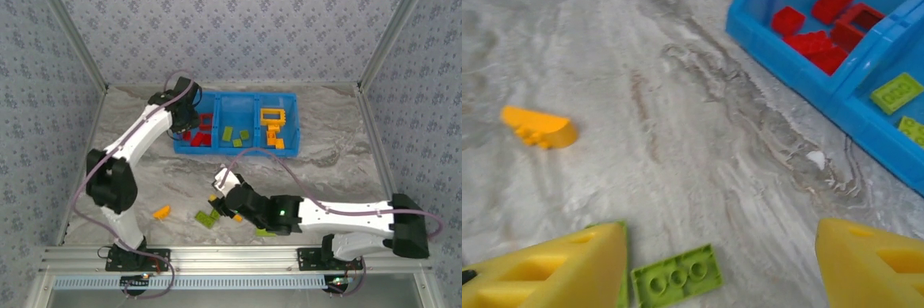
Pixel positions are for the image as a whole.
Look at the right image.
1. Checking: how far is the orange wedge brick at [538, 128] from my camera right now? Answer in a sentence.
It's about 28 cm away.
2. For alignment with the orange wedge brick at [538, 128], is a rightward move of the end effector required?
No.
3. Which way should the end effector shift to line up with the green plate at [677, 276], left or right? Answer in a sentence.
For the green plate at [677, 276], it's left.
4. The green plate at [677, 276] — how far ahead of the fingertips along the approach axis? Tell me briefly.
Estimated 9 cm.
